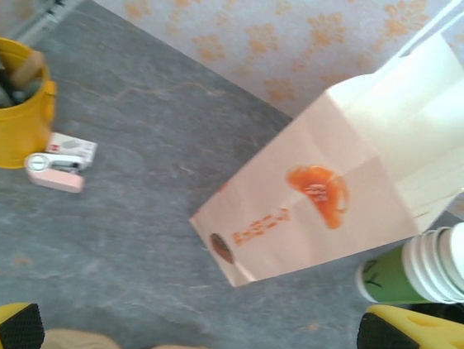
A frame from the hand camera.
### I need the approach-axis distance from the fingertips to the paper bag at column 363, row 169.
about 0.14 metres

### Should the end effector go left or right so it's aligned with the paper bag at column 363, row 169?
right

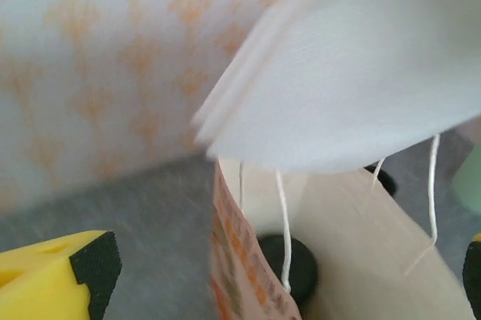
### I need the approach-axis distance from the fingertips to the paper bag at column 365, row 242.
about 0.19 metres

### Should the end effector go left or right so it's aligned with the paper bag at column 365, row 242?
right

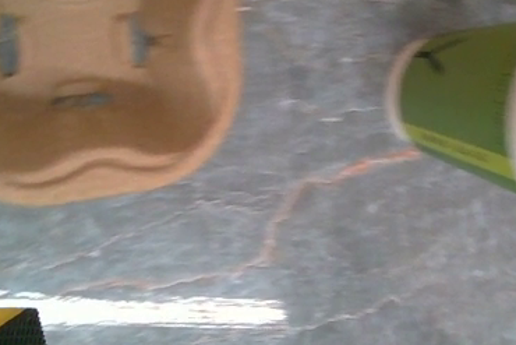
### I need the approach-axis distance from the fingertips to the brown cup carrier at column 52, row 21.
about 0.14 metres

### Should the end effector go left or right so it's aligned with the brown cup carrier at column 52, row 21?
left

